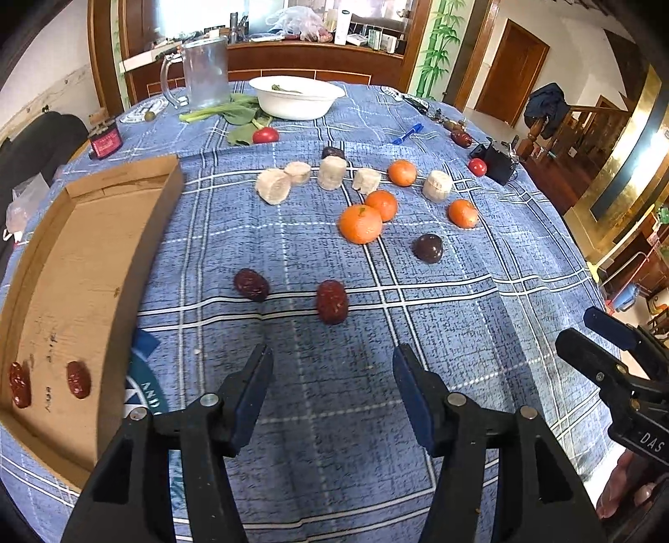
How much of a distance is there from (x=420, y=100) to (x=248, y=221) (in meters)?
0.580

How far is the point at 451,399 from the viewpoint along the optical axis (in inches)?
2.85

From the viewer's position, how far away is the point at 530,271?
0.739 feet

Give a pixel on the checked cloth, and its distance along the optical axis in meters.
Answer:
(460, 318), 0.192 meters

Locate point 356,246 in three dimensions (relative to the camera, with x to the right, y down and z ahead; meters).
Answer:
(0.020, -0.030, 0.219)

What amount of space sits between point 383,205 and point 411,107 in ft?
1.244

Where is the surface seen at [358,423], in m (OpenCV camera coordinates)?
(0.016, 0.090, 0.143)

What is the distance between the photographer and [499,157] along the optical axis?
0.302 meters

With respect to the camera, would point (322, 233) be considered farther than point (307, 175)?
No

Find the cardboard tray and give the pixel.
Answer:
(75, 267)

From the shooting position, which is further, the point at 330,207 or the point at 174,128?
the point at 174,128

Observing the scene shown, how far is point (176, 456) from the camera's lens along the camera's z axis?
0.111 metres

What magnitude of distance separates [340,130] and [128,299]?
0.348 metres

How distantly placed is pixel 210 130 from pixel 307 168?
0.645ft

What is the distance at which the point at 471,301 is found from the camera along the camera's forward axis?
0.203 meters

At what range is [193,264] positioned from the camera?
0.188 metres

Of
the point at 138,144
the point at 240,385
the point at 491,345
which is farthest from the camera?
the point at 138,144

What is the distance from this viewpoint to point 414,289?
0.202m

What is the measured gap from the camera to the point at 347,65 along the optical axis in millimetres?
678
